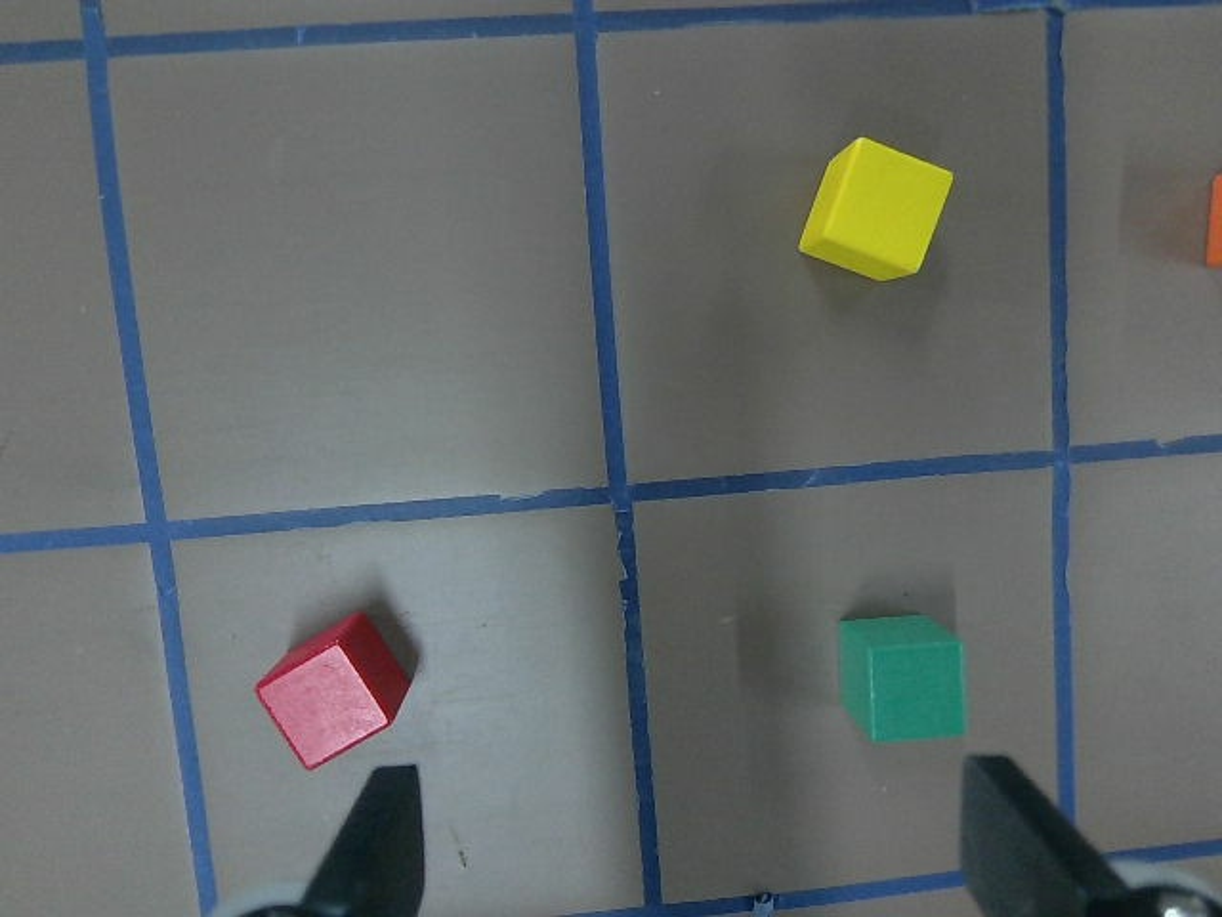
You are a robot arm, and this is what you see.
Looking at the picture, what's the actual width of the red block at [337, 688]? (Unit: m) About 0.064 m across.
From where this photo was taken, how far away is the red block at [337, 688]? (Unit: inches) About 16.4 in.
